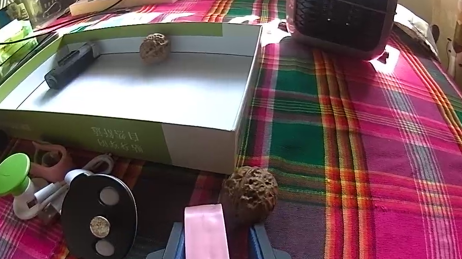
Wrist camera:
Compare the true physical dimensions of the dark disc and the walnut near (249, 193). Which is smaller?
A. the walnut B. the dark disc
A
Work out the camera-relative left/right, up/down and forward/back move that takes the dark disc near (97, 208) to the spot where the walnut near (249, 193) is.
A. right by 73 mm; up by 8 mm; forward by 1 mm B. left by 73 mm; up by 8 mm; forward by 1 mm
A
